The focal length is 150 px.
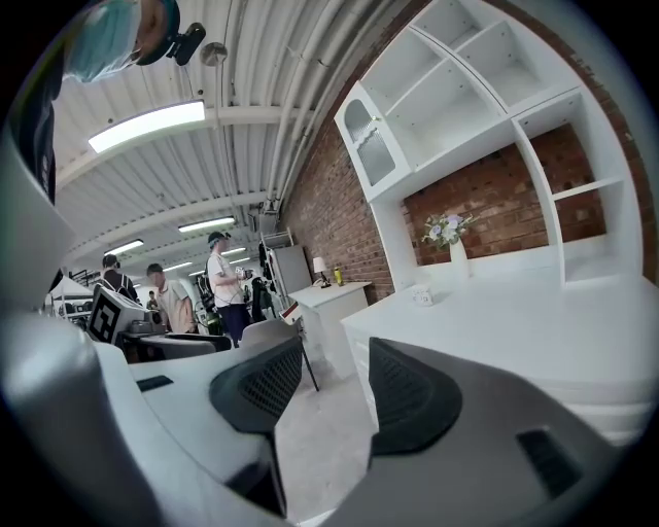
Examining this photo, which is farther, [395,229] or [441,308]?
[395,229]

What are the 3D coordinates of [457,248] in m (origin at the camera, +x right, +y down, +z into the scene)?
(0.586, -0.063, 0.609)

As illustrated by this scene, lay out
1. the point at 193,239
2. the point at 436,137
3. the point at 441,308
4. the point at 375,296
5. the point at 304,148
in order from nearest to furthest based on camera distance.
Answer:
the point at 441,308, the point at 436,137, the point at 375,296, the point at 304,148, the point at 193,239

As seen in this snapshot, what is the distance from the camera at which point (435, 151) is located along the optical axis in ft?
2.013

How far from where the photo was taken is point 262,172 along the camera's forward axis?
2.534 m

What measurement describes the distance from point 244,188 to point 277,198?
0.792 metres

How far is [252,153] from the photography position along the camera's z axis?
201.0 centimetres

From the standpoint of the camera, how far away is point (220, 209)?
308.8cm

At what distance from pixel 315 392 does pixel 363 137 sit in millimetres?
1851

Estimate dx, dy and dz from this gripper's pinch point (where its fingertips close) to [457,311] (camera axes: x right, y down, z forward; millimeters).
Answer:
(394, 99, 285)

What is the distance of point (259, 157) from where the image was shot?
84.77 inches

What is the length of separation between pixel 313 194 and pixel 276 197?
1.236 meters

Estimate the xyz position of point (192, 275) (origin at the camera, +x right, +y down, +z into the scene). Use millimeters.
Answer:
(-4064, 388, 3616)

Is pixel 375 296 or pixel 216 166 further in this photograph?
pixel 216 166

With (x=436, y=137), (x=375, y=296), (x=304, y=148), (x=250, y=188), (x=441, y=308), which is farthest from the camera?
(x=250, y=188)

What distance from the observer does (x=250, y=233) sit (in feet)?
13.338

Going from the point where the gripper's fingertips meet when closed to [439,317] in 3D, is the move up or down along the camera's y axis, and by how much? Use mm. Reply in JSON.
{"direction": "down", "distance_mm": 117}

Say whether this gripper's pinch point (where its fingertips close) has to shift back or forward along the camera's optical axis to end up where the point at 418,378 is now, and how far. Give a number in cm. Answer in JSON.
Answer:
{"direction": "back", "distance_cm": 5.3}

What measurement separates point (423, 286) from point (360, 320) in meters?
0.274

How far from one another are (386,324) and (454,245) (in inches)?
19.77

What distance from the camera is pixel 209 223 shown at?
2.803 meters

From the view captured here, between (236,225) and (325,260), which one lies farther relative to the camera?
(236,225)

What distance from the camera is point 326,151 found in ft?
5.017

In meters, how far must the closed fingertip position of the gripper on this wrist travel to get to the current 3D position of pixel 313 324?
1.524

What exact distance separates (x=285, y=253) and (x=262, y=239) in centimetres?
85.0

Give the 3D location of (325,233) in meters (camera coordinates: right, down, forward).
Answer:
(-0.081, -0.384, 2.038)

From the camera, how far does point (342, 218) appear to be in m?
1.634
